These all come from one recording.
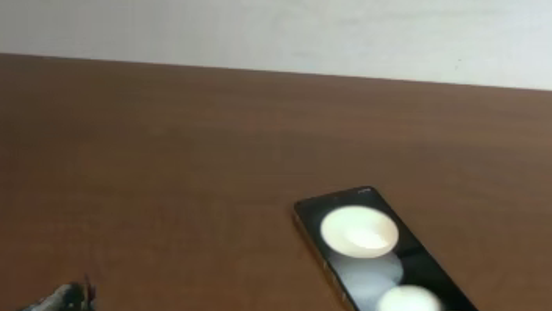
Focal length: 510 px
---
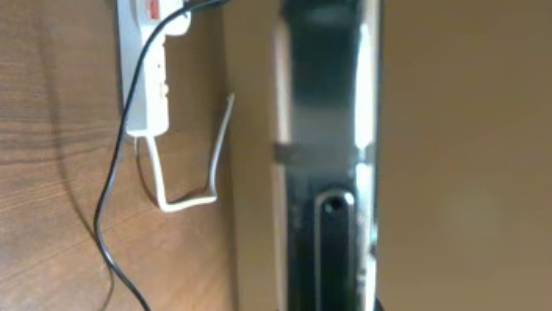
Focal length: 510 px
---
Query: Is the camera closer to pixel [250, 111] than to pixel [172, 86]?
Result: no
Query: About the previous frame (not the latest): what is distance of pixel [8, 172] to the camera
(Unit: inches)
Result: 17.6
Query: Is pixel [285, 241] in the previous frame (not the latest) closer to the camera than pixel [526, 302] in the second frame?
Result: yes
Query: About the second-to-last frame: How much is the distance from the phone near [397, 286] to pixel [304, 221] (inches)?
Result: 3.6
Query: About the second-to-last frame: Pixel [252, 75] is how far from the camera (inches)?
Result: 24.4
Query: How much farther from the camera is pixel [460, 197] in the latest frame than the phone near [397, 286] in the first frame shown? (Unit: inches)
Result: 20.2
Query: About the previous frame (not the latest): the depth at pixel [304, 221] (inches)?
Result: 15.2
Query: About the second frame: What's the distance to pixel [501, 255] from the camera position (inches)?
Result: 32.8
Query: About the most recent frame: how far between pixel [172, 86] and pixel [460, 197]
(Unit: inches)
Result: 19.9
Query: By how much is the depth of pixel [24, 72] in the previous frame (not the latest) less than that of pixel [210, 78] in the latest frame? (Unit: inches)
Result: 7.9
